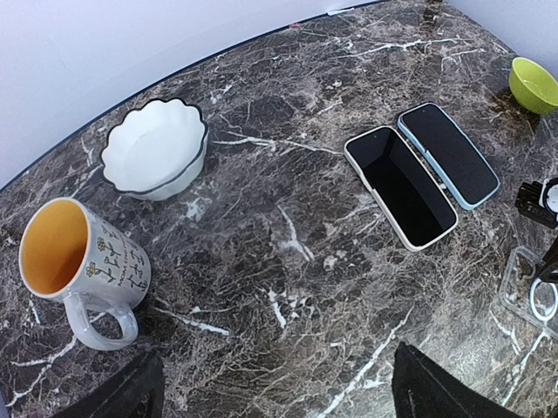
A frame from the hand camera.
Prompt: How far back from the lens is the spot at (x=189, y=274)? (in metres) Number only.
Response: 0.302

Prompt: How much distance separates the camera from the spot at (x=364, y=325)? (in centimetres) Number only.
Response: 26.7

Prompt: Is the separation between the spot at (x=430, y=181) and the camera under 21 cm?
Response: no

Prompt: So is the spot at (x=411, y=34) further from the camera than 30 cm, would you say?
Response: yes

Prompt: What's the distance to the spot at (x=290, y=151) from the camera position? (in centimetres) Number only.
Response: 35.4

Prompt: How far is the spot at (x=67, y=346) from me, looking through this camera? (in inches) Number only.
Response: 10.8

